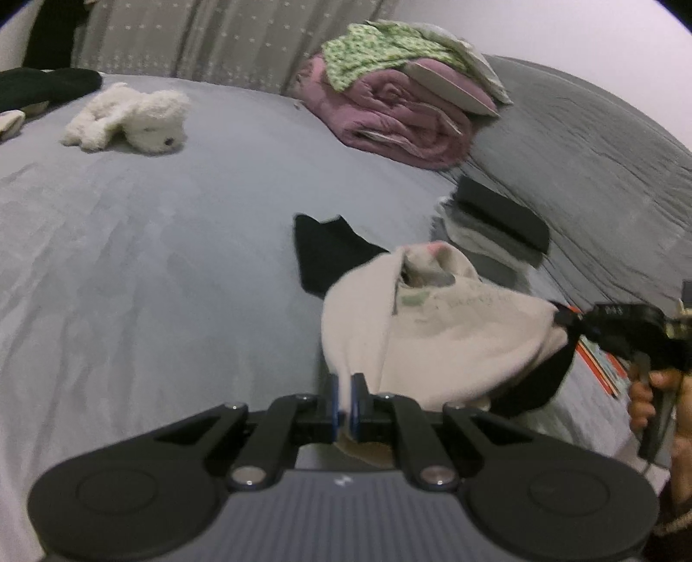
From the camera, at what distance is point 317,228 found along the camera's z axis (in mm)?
438

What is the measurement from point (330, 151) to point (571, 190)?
73.3 centimetres

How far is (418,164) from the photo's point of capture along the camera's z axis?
1.070m

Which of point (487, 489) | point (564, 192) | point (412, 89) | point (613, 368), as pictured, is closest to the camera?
point (487, 489)

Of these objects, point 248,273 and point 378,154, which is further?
point 378,154

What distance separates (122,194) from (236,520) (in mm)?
464

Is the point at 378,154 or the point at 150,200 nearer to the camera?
the point at 150,200

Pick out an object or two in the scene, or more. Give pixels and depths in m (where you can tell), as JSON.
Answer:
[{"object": "cream garment", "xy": [433, 337]}, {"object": "bed", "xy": [152, 260], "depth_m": 0.300}]

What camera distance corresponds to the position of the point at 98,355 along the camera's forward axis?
0.203 metres

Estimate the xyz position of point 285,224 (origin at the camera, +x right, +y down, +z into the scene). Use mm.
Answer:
(-82, -116, 453)

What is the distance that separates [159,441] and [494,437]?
93 millimetres

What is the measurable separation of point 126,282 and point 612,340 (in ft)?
1.701

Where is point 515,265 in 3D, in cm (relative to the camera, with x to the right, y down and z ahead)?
(34.4, -7.8, 57.5)

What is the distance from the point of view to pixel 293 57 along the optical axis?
185.3 cm

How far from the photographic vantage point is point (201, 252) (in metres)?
0.340

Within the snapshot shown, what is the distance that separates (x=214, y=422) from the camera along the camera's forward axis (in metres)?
0.085

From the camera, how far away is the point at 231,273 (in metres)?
0.336

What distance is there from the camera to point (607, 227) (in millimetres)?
648
